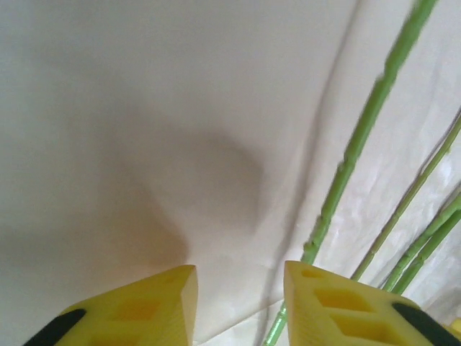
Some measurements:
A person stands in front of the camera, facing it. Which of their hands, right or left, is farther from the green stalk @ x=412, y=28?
right
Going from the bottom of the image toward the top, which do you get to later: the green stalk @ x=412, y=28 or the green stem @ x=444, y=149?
the green stalk
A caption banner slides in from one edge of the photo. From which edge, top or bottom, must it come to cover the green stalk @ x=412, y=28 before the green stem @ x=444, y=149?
top
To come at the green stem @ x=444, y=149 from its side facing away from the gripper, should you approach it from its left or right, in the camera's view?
right
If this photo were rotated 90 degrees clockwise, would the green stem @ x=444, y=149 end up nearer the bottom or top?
bottom
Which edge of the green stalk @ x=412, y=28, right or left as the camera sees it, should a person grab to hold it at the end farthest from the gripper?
right
